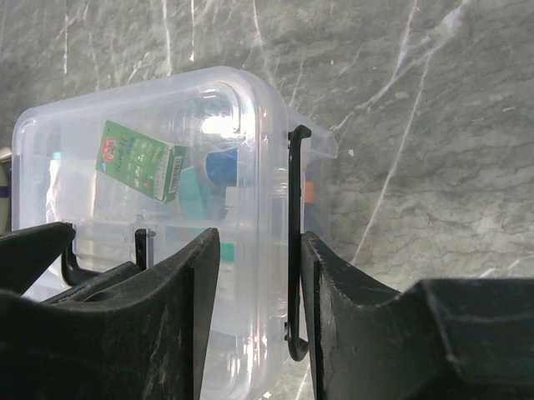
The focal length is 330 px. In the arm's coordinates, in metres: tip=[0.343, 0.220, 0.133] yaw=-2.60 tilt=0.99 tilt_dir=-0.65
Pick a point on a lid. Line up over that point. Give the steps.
Lid: pixel (177, 156)
Going straight down, the gripper lands at: (266, 234)
Gap right in the image ~ -0.053 m
Gap up in the image ~ 0.039 m
Image right, in the arm's axes = (cos(yaw), sin(yaw)) = (cos(-2.60), sin(-2.60)) = (-0.857, -0.516)
Image up, in the arm's axes = (-sin(yaw), cos(yaw)) = (0.516, -0.857)
Move = gap right * image right + gap up * image up = -0.053 * (-0.857, -0.516) + 0.039 * (0.516, -0.857) = (0.066, -0.006) m
New position = tip + move = (0.343, 0.220) + (0.066, -0.006) = (0.409, 0.214) m
Distance to move = sqrt(0.066**2 + (-0.006)**2) = 0.066 m
Lined up before moving (within 0.02 m)? 0.066 >= 0.02, so no
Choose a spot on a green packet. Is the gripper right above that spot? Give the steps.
Green packet: pixel (142, 162)
Going straight down, the gripper lands at: (266, 234)
Gap right in the image ~ -0.080 m
Gap up in the image ~ 0.036 m
Image right, in the arm's axes = (cos(yaw), sin(yaw)) = (cos(-2.60), sin(-2.60)) = (-0.857, -0.516)
Image up, in the arm's axes = (-sin(yaw), cos(yaw)) = (0.516, -0.857)
Move = gap right * image right + gap up * image up = -0.080 * (-0.857, -0.516) + 0.036 * (0.516, -0.857) = (0.087, 0.010) m
New position = tip + move = (0.343, 0.220) + (0.087, 0.010) = (0.430, 0.230) m
Distance to move = sqrt(0.087**2 + 0.010**2) = 0.088 m
Lined up (within 0.02 m)? 0.088 >= 0.02, so no
